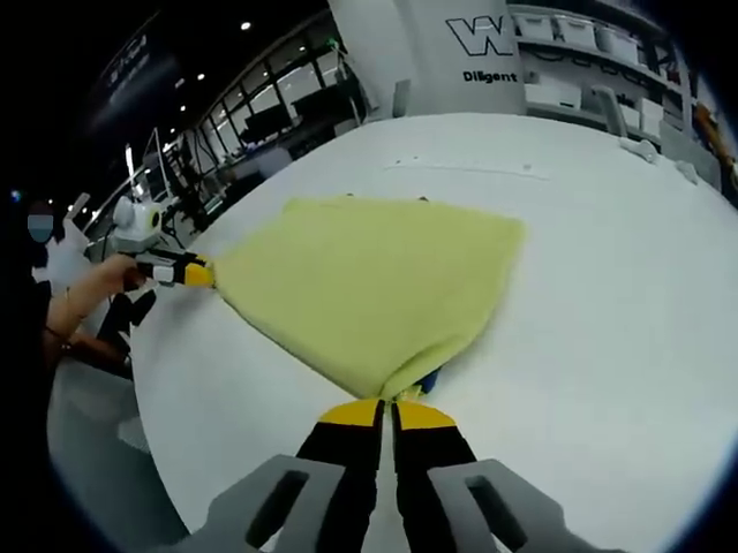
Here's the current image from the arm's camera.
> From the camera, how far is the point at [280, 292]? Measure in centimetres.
23.0 cm
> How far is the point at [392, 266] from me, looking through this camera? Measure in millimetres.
208 mm
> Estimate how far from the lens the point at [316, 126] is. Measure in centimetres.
185.0 cm
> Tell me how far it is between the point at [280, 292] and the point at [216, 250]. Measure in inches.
11.2 in
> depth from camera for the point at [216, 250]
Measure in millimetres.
390 mm
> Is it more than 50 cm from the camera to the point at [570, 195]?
No
